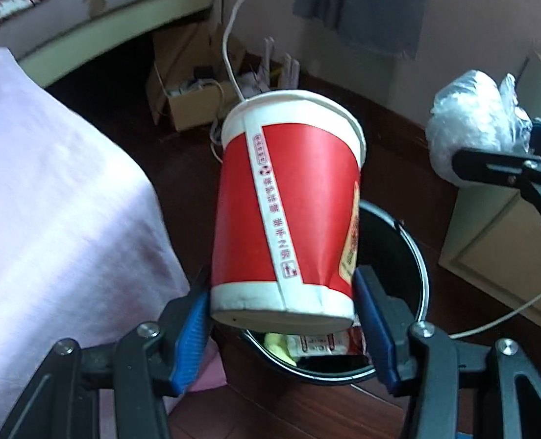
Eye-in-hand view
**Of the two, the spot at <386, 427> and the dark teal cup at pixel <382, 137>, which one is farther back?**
I don't see the dark teal cup anywhere in the frame.

**Do you have the red paper cup in sight? Return a boolean.**
true

**need distance the black trash bin at pixel <411, 278> to the spot at <252, 225>**
0.319 metres

